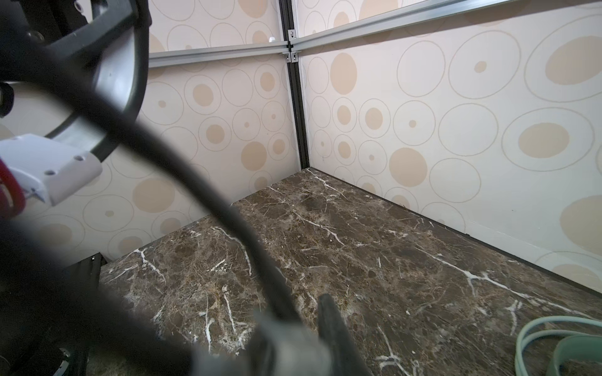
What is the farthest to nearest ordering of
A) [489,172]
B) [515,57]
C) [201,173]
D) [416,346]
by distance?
[201,173]
[489,172]
[515,57]
[416,346]

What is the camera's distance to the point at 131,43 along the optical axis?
144 millimetres

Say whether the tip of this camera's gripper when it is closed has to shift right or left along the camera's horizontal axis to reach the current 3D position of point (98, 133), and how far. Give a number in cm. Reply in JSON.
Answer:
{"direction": "left", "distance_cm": 13.2}

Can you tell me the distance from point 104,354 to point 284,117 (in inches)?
29.59

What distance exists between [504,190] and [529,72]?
204 millimetres

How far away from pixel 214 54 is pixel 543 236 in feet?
2.793

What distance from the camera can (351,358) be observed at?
6.0cm

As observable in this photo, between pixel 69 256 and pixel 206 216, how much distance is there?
34.2 cm

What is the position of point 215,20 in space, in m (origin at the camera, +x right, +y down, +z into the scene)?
(-0.241, -0.436, 0.593)

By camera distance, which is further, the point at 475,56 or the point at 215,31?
the point at 215,31

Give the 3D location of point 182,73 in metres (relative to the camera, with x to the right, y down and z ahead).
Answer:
(-0.329, -0.291, 0.586)

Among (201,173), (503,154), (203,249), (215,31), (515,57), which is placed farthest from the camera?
(201,173)

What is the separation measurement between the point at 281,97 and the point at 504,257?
2.455 ft

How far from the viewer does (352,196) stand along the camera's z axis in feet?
2.171

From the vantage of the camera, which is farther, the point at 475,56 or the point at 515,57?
the point at 475,56

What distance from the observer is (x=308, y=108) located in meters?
0.810

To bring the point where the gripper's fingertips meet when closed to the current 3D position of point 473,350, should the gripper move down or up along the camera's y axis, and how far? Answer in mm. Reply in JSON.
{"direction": "down", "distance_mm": 171}

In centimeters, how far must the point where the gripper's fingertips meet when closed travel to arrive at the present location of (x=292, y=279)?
37.1

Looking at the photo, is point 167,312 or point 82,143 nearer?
point 82,143

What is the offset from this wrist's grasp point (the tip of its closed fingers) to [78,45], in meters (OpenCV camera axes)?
(-0.142, -0.135, 0.041)

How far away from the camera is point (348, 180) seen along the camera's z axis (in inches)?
30.30

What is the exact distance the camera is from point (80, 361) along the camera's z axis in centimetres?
35.7

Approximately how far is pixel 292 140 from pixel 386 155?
1.317 feet

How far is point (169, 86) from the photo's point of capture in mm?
577

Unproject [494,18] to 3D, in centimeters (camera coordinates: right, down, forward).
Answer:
(32.2, -25.9, 34.9)

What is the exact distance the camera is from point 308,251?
498 mm

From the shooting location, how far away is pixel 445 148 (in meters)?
0.485
